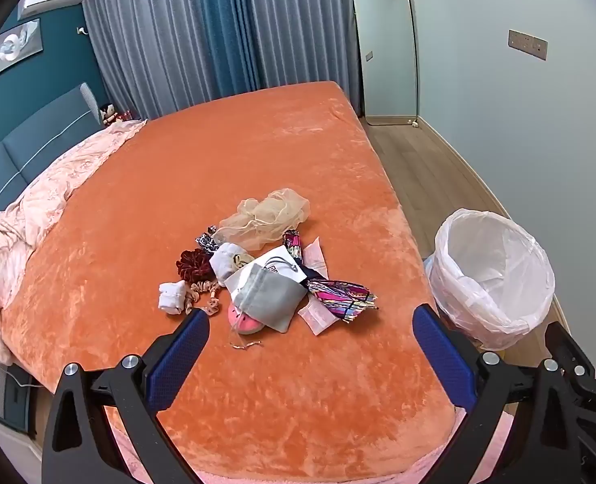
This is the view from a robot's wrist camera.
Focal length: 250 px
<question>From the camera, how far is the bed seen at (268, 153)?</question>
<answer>It's 72.2 cm away.</answer>
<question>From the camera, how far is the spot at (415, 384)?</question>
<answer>It's 25.7 cm away.</answer>
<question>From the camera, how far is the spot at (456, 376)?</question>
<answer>It's 6.6 cm away.</answer>
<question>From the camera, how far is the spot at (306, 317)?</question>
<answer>It's 34.5 cm away.</answer>
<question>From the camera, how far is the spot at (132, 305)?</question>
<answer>It's 41.0 cm away.</answer>
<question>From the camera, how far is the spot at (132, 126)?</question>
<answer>It's 144.4 cm away.</answer>
